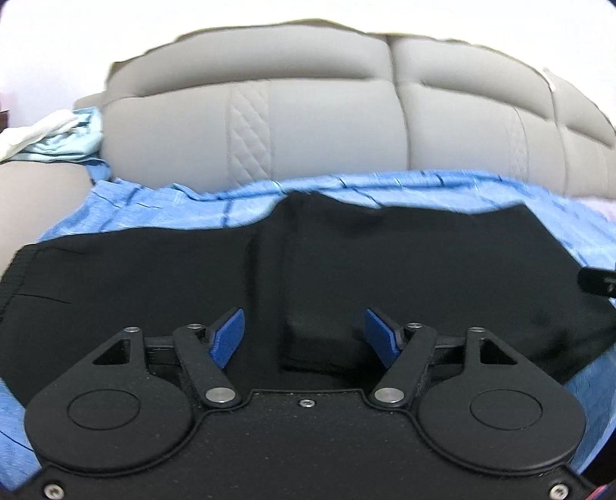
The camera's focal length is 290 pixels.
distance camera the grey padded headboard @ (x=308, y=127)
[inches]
20.6 inches
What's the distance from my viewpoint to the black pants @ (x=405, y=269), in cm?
20.1 centimeters
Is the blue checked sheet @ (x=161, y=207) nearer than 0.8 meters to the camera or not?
yes
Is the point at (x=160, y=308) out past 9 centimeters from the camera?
yes
